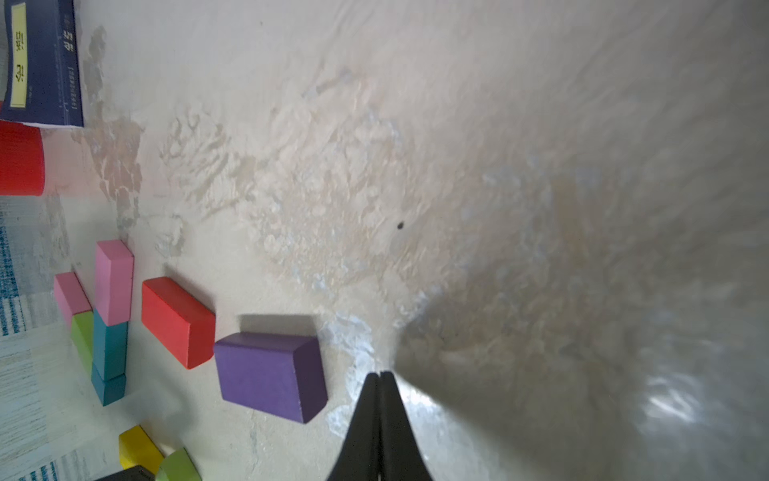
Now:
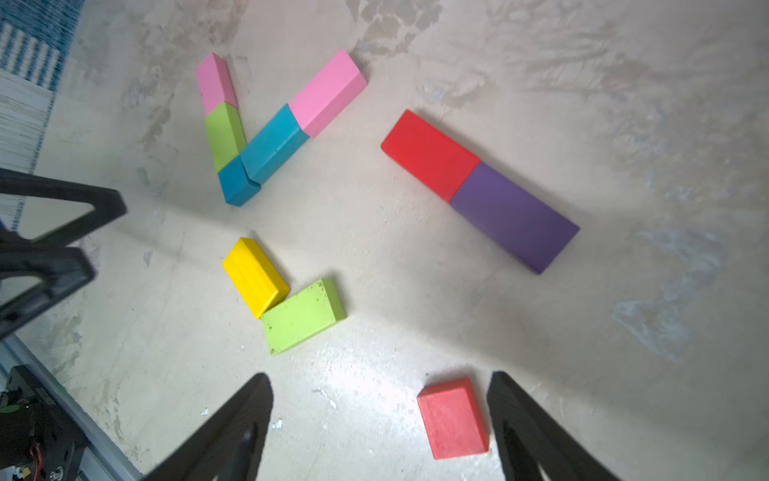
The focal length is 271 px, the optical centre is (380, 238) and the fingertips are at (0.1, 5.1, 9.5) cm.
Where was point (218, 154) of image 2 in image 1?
[85, 364]
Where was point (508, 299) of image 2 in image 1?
[270, 433]
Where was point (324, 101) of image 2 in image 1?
[107, 291]
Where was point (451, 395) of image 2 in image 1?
out of view
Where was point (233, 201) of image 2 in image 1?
[108, 401]
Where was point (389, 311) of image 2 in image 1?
[218, 466]
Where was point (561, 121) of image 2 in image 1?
[231, 240]
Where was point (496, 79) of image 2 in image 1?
[186, 217]
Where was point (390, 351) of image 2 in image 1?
out of view
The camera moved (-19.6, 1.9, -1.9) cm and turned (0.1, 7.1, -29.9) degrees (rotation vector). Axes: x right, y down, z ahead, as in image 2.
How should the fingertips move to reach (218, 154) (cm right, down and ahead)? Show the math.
Match in image 1: (85, 364)
Lens distortion: small
Corrected for the turn = (85, 364) rotated by (-0.1, -7.1, 29.9) degrees = (-30, 184)
Parallax in x = -30 - 218 = -248 px
Pixels from centre = -30 - 380 = -410 px
Depth = (focal length · move right - pixels from centre · move ahead) / parallax = (271 · (-19.6) - (-410) · (-1.9)) / (-248) = (-5311.6 - 779) / (-248) = -6090.6 / (-248) = 24.6 cm
Right of the camera ≈ -14.8 cm
Down from the camera ≈ -7.1 cm
Offset = (right, down, depth) - fingertips = (-14.8, -7.1, 24.6) - (0.1, 5.1, 9.5) = (-14.9, -12.2, 15.1) cm
Between the fingers? no
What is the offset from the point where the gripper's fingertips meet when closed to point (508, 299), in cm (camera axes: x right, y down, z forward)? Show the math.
Match in image 1: (270, 433)
Lens distortion: small
Corrected for the turn = (270, 433) rotated by (-0.1, -7.1, 29.9) degrees = (137, 353)
Parallax in x = 137 - 508 = -371 px
Pixels from centre = 137 - 380 = -243 px
Depth = (focal length · move right - pixels from centre · move ahead) / parallax = (271 · (-19.6) - (-243) · (-1.9)) / (-371) = (-5311.6 - 461.7) / (-371) = -5773.3 / (-371) = 15.6 cm
Right of the camera ≈ 7.4 cm
Down from the camera ≈ 3.3 cm
Offset = (right, down, depth) - fingertips = (7.4, 3.3, 15.6) - (0.1, 5.1, 9.5) = (7.3, -1.8, 6.1) cm
Between the fingers? no
